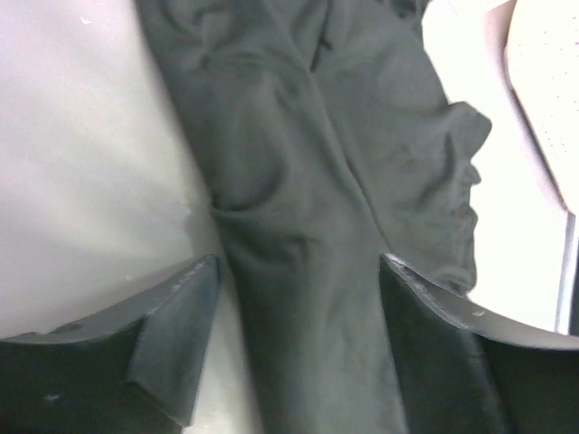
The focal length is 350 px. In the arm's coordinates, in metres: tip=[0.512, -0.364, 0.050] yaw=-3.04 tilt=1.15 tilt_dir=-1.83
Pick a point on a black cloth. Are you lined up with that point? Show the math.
Black cloth: at (332, 148)
Where the gripper would land, going straight down: (280, 263)
Error right in the image: about 0.028 m
Error up in the image: about 0.058 m
Image right, in the arm's axes = (cos(yaw), sin(yaw)) = (cos(-3.04), sin(-3.04)) = (-0.995, -0.101)
Image up, in the arm's axes = (-sin(yaw), cos(yaw)) = (0.101, -0.995)
Move = error right * image right + error up * image up = 0.028 * (-0.995, -0.101) + 0.058 * (0.101, -0.995) = (-0.022, -0.061) m
Goal = tip + move = (0.512, -0.364) + (-0.022, -0.061) = (0.490, -0.425) m
Length of the move = sqrt((-0.022)^2 + (-0.061)^2) = 0.065 m
Lined up (within 0.02 m)? 0.065 >= 0.02, so no
